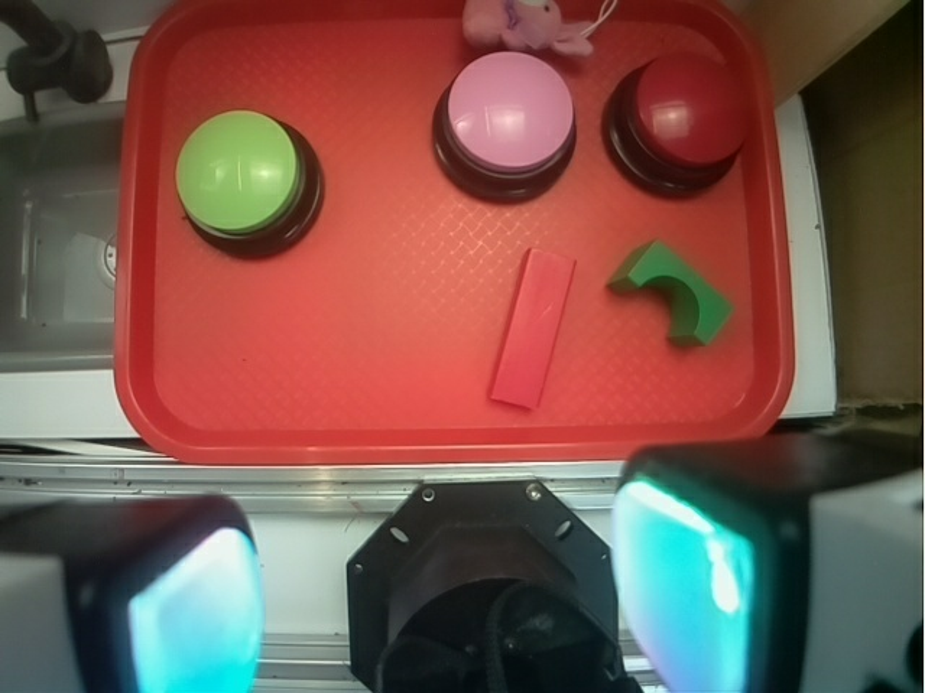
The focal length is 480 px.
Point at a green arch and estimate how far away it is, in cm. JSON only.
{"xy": [672, 290], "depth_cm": 28.0}
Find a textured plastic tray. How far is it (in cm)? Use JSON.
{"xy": [360, 389], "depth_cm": 28.4}
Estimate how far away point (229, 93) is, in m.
0.290
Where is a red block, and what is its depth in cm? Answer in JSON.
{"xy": [534, 328], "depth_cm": 27.3}
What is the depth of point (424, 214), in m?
0.289
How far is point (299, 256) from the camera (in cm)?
28.6
